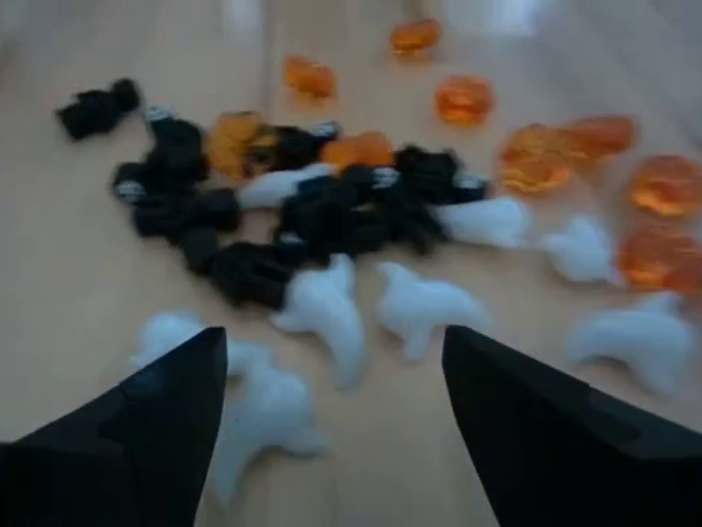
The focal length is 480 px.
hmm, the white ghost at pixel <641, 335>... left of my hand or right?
right

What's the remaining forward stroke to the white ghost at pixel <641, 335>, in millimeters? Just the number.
9

